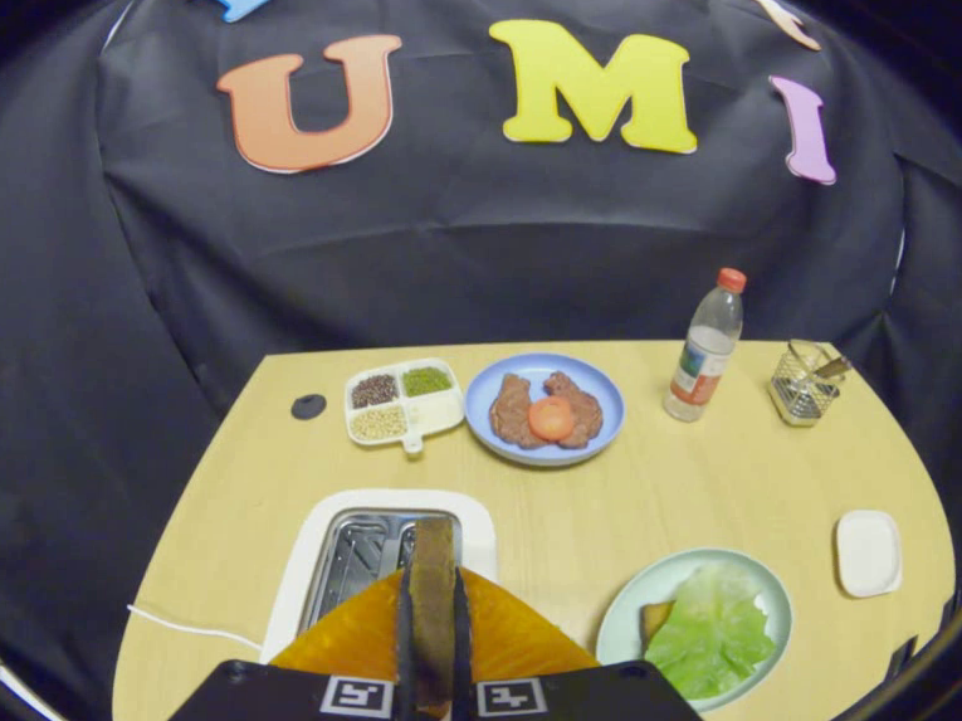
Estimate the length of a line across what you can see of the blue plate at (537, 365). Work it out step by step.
True size ≈ 20.8 cm
Opposite edges: (465, 409), (624, 409)
Size in pixels = 624 − 465 = 159 px
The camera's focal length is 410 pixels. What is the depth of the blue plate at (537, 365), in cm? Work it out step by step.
Depth = focal length × true size ÷ size in pixels = 410 × 20.8 ÷ 159 = 53.6 cm
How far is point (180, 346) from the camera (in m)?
0.710
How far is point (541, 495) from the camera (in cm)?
41.7
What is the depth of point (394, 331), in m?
0.759
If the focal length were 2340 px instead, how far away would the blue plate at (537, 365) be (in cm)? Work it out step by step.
Depth = focal length × true size ÷ size in pixels = 2340 × 20.8 ÷ 159 = 306.1 cm
